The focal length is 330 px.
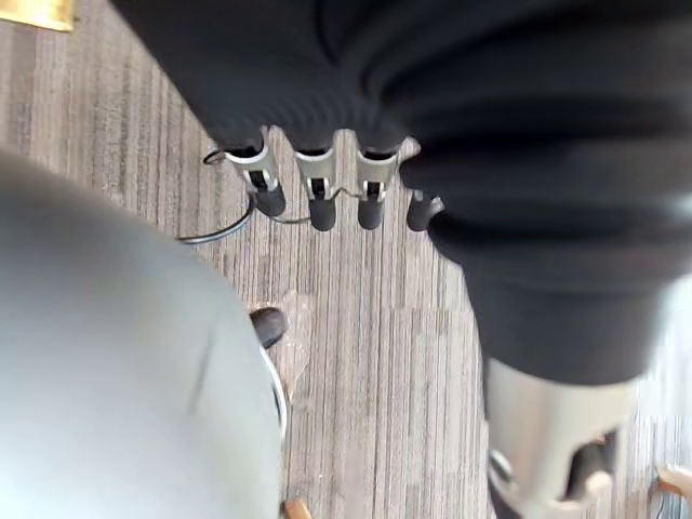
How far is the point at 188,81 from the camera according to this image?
0.258ft

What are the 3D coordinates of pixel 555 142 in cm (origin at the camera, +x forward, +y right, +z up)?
(4.4, 2.7, 1.7)

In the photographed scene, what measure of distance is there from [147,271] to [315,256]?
0.493 m

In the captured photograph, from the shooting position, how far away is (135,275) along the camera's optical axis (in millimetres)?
127

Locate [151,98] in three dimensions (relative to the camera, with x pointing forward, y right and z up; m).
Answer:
(0.518, -0.323, 0.273)

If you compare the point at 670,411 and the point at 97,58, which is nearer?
the point at 97,58

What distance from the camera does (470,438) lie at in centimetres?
77.5

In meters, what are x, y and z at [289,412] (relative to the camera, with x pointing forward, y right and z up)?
(0.609, -0.124, -0.263)

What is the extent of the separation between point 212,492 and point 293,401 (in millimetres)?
519

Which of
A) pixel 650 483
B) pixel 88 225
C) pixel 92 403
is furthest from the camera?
pixel 650 483

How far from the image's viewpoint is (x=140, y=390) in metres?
0.110

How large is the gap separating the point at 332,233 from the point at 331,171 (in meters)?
0.479

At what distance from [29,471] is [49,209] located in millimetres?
87

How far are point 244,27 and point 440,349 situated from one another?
2.455ft

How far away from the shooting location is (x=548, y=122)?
0.044 metres

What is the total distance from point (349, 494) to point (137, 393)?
0.684m

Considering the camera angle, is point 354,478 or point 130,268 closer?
point 130,268

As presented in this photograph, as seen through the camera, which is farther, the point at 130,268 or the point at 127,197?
the point at 127,197

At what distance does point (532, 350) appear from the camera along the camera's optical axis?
0.207 ft

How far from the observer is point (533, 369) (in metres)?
0.064

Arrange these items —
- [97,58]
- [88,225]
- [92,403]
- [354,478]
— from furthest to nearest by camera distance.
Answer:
[354,478] → [97,58] → [88,225] → [92,403]

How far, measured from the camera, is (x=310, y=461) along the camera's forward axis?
625 mm

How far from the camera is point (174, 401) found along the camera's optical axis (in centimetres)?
12.0
